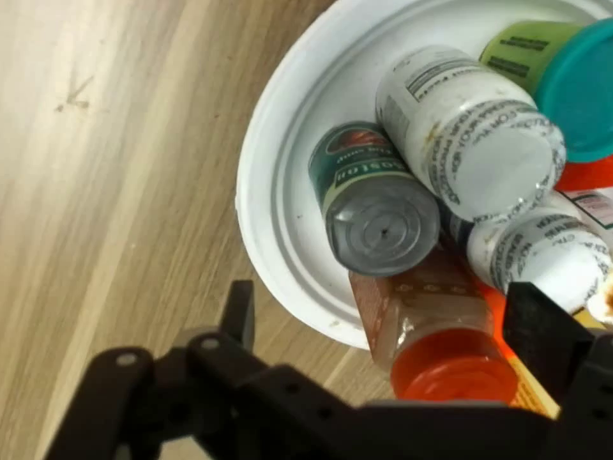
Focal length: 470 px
Question: The grey lid — how wide is it in reality, in centimeters? Round it. Leave out the unit.
Answer: 4

Question: For this image, determine the depth of the grey lid. Use centimeters. Round it. Leave out the unit.
Answer: 17

Question: For this image, determine the depth of the small white-topped bottle. Use centimeters. Round it. Leave out the unit.
Answer: 17

